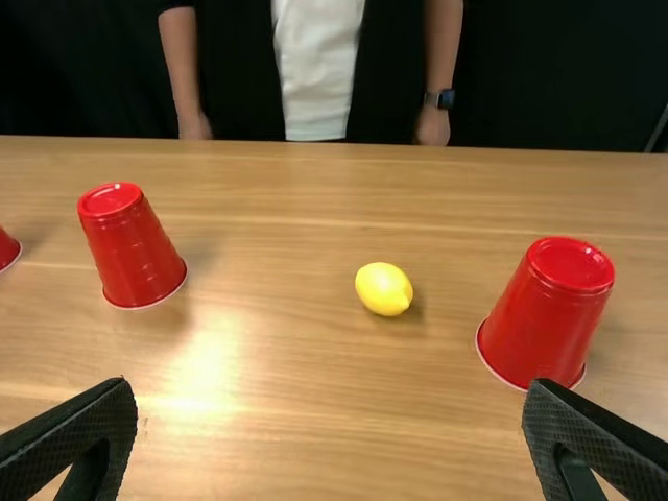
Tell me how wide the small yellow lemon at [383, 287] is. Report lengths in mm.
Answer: Around 52 mm.
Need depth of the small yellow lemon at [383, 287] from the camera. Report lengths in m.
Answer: Around 0.395 m.
